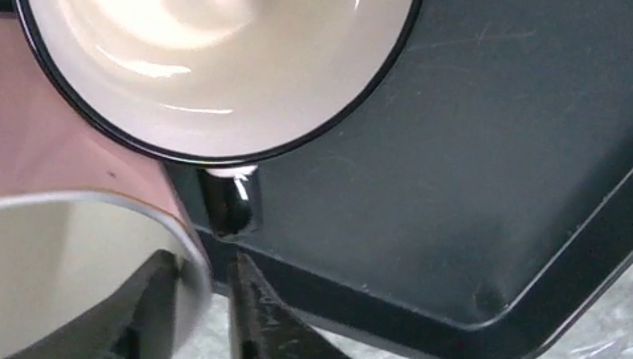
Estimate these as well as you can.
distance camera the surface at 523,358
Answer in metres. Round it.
I'd estimate 0.33 m.
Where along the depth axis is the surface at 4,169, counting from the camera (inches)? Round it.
The depth is 4 in.
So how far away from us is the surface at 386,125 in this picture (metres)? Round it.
I'd say 0.26 m.
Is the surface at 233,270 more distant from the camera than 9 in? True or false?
false
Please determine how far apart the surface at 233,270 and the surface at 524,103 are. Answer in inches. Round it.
Looks like 8 in.
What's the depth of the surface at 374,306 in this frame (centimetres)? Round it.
I'd say 30 cm.
